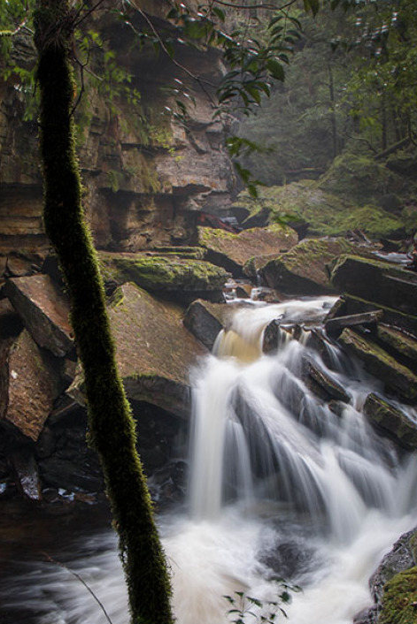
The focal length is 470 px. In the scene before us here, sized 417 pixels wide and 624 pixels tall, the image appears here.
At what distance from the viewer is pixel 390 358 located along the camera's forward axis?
33.2ft

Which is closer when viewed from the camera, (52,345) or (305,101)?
(52,345)

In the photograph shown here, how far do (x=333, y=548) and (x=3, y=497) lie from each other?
6019 mm

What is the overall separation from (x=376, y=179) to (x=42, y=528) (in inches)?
770

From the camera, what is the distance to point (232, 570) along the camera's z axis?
23.2 ft

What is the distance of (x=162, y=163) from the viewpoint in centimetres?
1585

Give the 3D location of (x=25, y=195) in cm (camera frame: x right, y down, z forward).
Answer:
(-452, -283, 1130)

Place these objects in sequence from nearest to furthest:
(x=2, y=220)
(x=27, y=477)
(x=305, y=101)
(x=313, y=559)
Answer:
(x=313, y=559) < (x=27, y=477) < (x=2, y=220) < (x=305, y=101)

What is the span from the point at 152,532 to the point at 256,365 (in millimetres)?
9335

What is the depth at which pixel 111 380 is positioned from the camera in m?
1.73

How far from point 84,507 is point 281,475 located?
386 centimetres

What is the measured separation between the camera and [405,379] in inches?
377

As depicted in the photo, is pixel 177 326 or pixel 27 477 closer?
pixel 27 477

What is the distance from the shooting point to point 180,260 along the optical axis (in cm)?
1325

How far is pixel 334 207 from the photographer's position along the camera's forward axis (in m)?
21.2

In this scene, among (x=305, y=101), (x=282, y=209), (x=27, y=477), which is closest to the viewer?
(x=27, y=477)

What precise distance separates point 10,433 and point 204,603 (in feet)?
16.4

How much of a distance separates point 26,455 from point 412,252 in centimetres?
1059

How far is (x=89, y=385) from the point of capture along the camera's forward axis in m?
1.71

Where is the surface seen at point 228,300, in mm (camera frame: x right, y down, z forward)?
(560, -282, 14030)

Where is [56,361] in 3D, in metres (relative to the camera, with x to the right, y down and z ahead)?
(-3.31, 1.10, 9.75)

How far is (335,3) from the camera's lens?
2259 mm

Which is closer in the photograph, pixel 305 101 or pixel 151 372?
pixel 151 372
